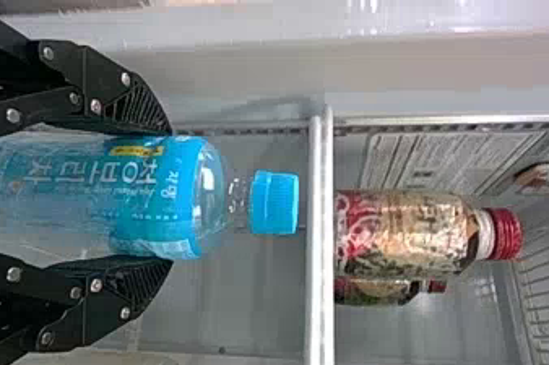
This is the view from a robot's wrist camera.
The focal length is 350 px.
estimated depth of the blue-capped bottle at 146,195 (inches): 6.2
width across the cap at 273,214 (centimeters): 2.3
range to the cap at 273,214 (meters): 0.175
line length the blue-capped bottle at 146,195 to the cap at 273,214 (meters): 0.060
